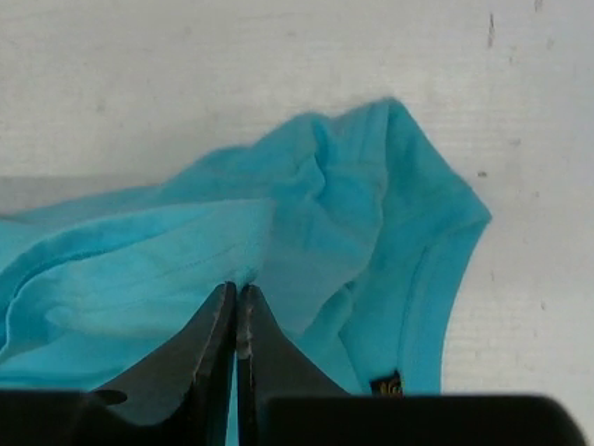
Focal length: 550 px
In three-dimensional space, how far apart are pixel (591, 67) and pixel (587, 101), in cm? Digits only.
1.6
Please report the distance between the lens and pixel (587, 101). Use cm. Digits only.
27.1
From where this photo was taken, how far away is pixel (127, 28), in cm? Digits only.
29.3
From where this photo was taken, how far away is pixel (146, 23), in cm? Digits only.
29.2
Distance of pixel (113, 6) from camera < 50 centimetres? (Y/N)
Y
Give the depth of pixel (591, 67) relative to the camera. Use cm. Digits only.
26.9
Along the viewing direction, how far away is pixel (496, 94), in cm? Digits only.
27.5
